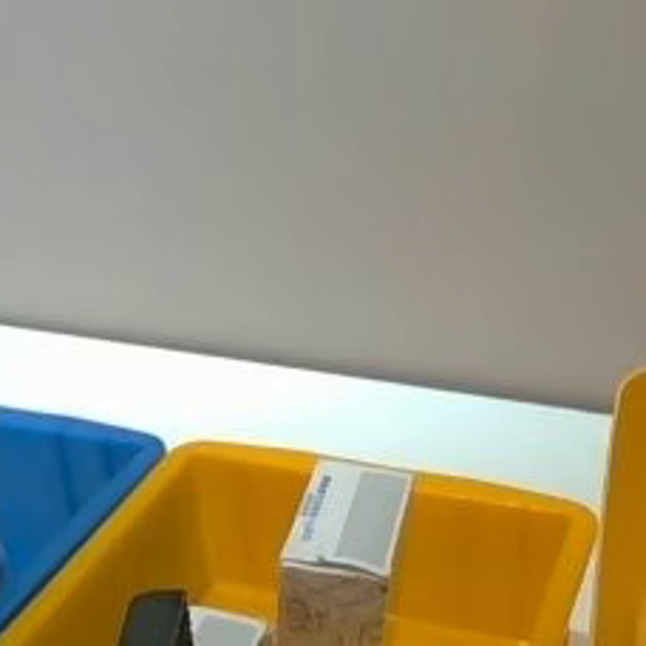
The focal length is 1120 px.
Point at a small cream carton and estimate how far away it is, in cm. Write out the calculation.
Position in the image: (347, 522)
Edge pixels: (279, 615), (383, 629)
Span in the image = sqrt((383 - 279)**2 + (629 - 615)**2) = 105 px
Physical span ~ 3.4 cm
Distance = focal length * physical span / span in the image = 1120 * 3.4 / 105 = 36.3 cm
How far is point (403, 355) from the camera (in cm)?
65.1
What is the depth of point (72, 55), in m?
0.617
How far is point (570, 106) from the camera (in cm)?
54.2
